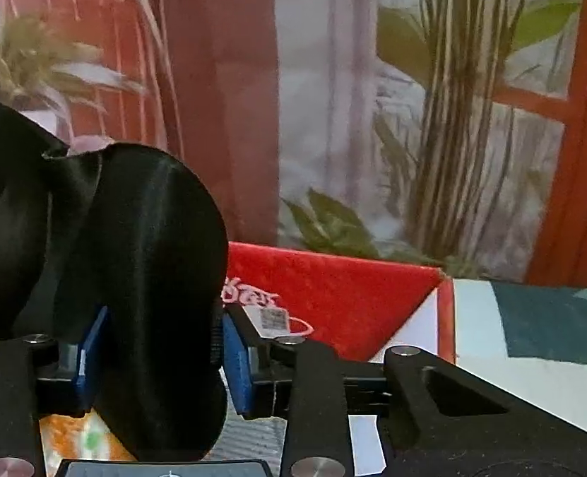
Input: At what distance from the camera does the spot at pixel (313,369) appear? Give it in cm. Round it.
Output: 9 cm
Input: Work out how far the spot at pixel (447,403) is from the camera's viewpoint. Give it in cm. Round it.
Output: 8 cm
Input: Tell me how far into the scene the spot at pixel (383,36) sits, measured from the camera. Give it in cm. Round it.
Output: 45 cm
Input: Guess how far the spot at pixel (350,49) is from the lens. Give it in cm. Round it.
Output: 47 cm
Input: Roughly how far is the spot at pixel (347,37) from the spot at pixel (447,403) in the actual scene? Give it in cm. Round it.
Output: 43 cm
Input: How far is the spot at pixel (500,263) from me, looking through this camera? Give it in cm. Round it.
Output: 55 cm
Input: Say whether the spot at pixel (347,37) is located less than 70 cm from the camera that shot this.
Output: Yes
